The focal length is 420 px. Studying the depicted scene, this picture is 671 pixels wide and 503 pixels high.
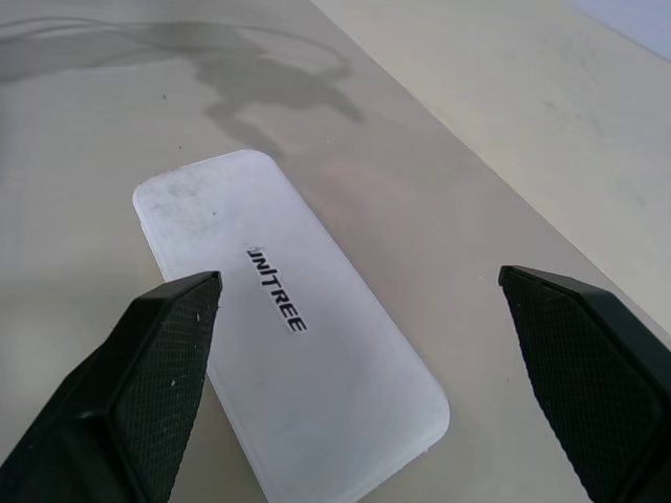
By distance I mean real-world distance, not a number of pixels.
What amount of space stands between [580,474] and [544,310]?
0.096 feet

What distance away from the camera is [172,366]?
0.238 feet

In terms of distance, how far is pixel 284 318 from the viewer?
157mm

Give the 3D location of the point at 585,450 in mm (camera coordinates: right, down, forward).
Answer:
(43, 34, 70)

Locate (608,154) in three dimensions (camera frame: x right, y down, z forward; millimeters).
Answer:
(246, -86, 364)

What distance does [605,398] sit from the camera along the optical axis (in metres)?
0.065

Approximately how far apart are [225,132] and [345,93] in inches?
4.30

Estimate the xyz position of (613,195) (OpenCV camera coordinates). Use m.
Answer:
(0.226, -0.045, 0.328)

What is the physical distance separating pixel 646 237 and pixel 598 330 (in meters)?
0.300

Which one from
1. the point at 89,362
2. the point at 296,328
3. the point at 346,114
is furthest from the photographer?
the point at 346,114

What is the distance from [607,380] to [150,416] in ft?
0.237

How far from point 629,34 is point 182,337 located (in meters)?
0.584

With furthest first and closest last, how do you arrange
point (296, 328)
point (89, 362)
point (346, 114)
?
point (346, 114) > point (296, 328) > point (89, 362)

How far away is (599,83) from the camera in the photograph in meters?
0.439

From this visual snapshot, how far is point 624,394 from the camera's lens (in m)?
0.062

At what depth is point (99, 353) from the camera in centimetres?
6.4

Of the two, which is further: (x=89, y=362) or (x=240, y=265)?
(x=240, y=265)

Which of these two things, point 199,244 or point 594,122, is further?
point 594,122

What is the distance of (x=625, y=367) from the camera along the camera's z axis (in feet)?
0.201

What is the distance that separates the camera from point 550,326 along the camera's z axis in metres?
0.081

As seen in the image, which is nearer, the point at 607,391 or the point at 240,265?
the point at 607,391

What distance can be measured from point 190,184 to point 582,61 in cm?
47.6

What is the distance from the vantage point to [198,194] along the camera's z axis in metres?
0.194
